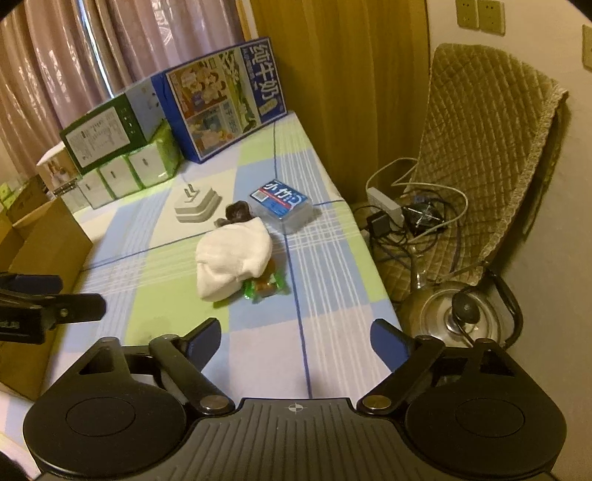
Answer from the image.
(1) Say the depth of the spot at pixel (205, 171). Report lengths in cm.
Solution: 54cm
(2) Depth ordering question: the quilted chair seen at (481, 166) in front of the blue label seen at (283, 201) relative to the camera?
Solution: nope
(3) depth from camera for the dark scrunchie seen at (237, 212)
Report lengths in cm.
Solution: 37cm
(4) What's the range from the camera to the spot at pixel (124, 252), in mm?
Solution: 415mm
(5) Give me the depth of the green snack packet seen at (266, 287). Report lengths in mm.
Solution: 294mm
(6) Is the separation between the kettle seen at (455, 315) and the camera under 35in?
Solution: yep
